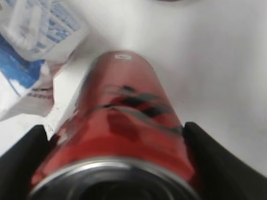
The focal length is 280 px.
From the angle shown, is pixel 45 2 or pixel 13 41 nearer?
pixel 13 41

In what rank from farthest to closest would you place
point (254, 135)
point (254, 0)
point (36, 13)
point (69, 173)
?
1. point (254, 135)
2. point (254, 0)
3. point (36, 13)
4. point (69, 173)

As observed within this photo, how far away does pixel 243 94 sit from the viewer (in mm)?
213

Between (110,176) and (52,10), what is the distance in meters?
0.11

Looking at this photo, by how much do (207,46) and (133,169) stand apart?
0.488 feet

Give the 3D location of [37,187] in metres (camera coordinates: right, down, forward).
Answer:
(-0.025, 0.023, 0.073)

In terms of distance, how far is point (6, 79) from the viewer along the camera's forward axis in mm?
101

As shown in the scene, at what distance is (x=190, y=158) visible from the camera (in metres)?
0.09

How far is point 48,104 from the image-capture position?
4.59 inches

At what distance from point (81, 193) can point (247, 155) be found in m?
0.19

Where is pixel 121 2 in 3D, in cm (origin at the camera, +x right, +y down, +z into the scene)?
(-0.8, -6.6, 18.8)

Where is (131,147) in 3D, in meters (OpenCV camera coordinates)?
(-0.001, 0.013, 0.076)

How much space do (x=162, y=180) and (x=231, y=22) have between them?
0.15m

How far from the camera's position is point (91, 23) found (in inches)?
7.56

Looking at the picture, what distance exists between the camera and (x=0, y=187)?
0.07 metres

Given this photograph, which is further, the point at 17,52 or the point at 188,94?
the point at 188,94

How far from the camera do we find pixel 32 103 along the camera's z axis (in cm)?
10.8

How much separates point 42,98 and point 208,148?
0.07m

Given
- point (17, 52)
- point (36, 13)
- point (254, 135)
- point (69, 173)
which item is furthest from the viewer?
point (254, 135)

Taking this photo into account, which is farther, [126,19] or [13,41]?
[126,19]

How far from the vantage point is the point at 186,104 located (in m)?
0.21

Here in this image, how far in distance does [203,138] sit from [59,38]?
7.8 centimetres

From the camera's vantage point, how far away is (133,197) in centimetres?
7.8
